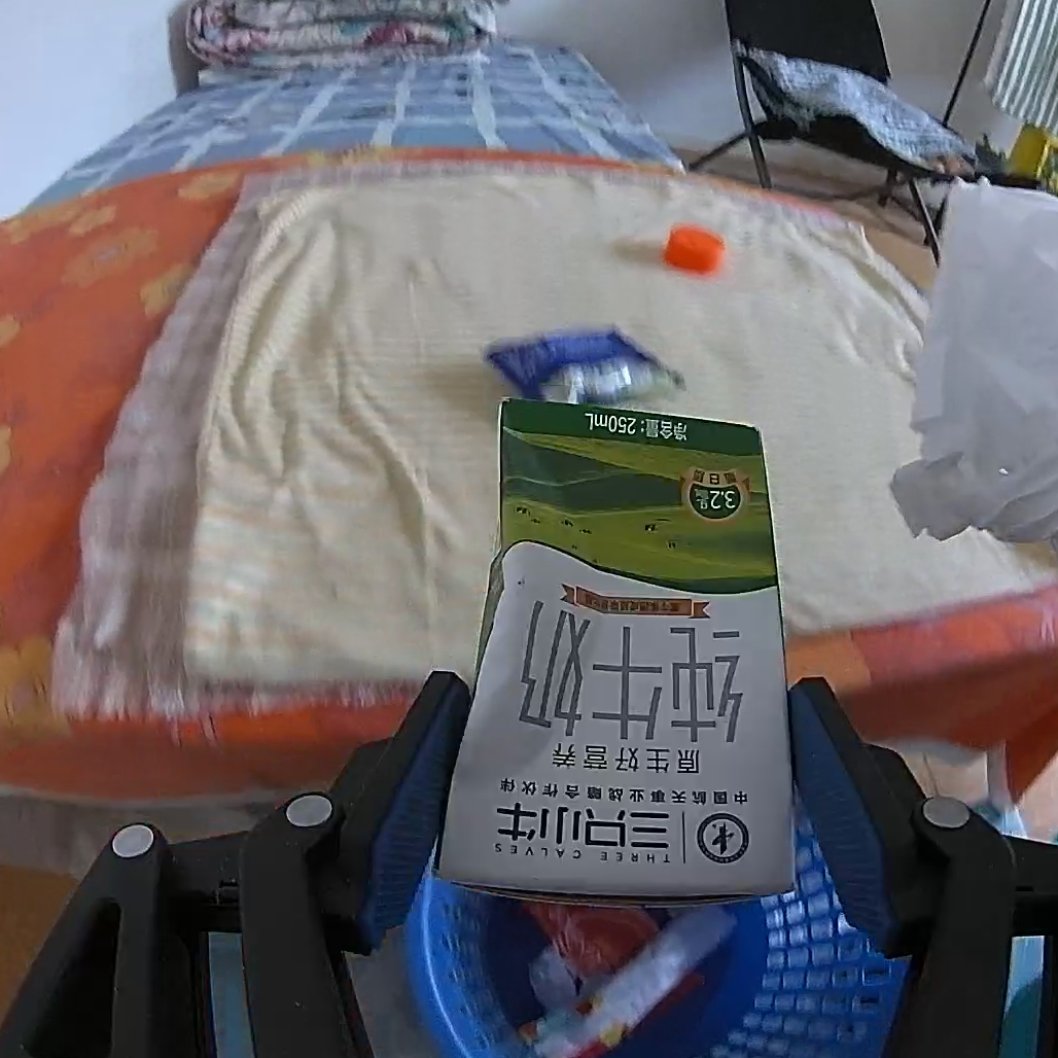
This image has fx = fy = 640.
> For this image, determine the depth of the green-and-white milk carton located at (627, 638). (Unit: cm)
about 11.4 cm
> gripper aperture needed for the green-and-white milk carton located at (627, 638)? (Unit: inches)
about 2.2 in
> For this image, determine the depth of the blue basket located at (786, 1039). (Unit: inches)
about 10.7 in
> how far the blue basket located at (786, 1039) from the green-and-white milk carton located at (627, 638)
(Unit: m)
about 0.334 m
